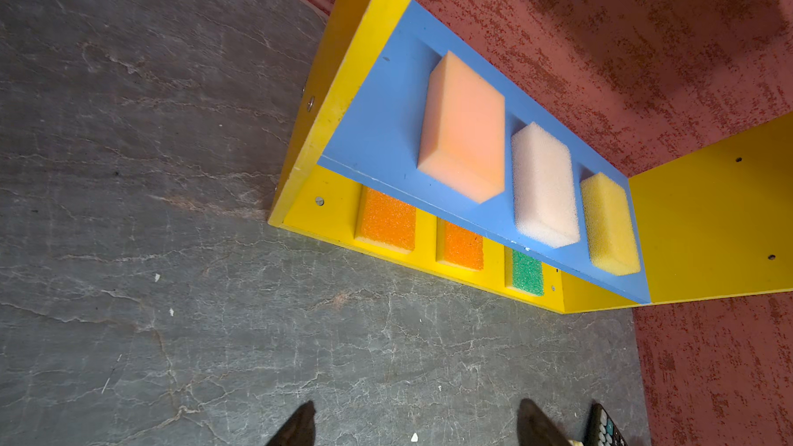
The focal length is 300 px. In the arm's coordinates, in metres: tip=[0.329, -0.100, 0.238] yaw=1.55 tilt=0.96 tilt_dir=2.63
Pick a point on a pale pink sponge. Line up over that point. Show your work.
Pale pink sponge: pixel (462, 144)
Going straight down, the gripper lands at: (273, 382)
Error right in the image ≈ 0.081 m
Error up in the image ≈ 0.166 m
Image right, in the arm's axes = (cos(yaw), sin(yaw)) = (cos(1.55), sin(1.55)) = (0.021, 1.000)
Image up, in the arm's axes = (-sin(yaw), cos(yaw)) = (-1.000, 0.021)
Move = error right × image right + error up × image up = 0.081 × (0.021, 1.000) + 0.166 × (-1.000, 0.021) = (-0.164, 0.084) m
New position = tip + move = (0.329, -0.100) + (-0.164, 0.084) = (0.165, -0.016) m
Distance to move = √((-0.164)² + 0.084²) = 0.184 m
Lined up to begin with (within 0.02 m)? 0.184 ≥ 0.02, so no
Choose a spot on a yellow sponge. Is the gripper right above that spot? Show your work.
Yellow sponge: pixel (612, 243)
Going straight down, the gripper lands at: (273, 382)
Error right in the image ≈ 0.318 m
Error up in the image ≈ 0.137 m
Image right, in the arm's axes = (cos(yaw), sin(yaw)) = (cos(1.55), sin(1.55)) = (0.021, 1.000)
Image up, in the arm's axes = (-sin(yaw), cos(yaw)) = (-1.000, 0.021)
Move = error right × image right + error up × image up = 0.318 × (0.021, 1.000) + 0.137 × (-1.000, 0.021) = (-0.130, 0.321) m
New position = tip + move = (0.329, -0.100) + (-0.130, 0.321) = (0.199, 0.221) m
Distance to move = √((-0.130)² + 0.321²) = 0.346 m
Lined up (within 0.02 m)? 0.346 ≥ 0.02, so no
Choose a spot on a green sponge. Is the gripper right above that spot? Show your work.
Green sponge: pixel (523, 268)
Going straight down, the gripper lands at: (273, 382)
Error right in the image ≈ 0.337 m
Error up in the image ≈ 0.143 m
Image right, in the arm's axes = (cos(yaw), sin(yaw)) = (cos(1.55), sin(1.55)) = (0.021, 1.000)
Image up, in the arm's axes = (-sin(yaw), cos(yaw)) = (-1.000, 0.021)
Move = error right × image right + error up × image up = 0.337 × (0.021, 1.000) + 0.143 × (-1.000, 0.021) = (-0.136, 0.340) m
New position = tip + move = (0.329, -0.100) + (-0.136, 0.340) = (0.193, 0.240) m
Distance to move = √((-0.136)² + 0.340²) = 0.366 m
Lined up (within 0.02 m)? 0.366 ≥ 0.02, so no
